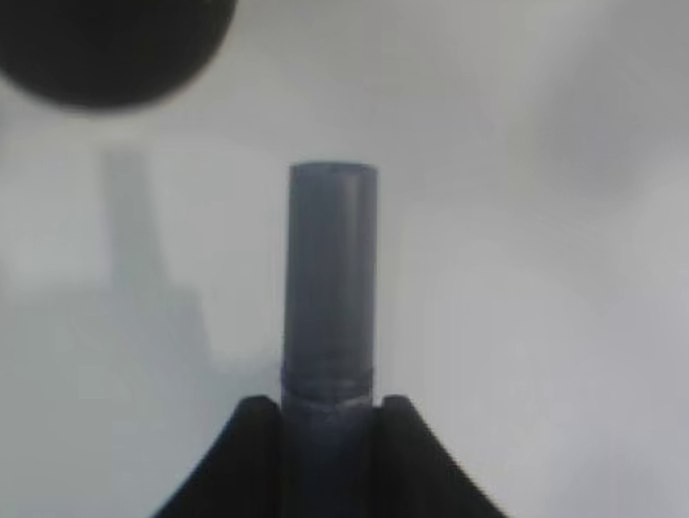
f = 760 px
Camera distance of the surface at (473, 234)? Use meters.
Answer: 0.216 m
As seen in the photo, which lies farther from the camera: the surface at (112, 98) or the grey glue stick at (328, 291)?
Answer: the surface at (112, 98)
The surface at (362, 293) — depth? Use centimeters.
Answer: 10.6 cm
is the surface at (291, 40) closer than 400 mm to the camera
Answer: yes
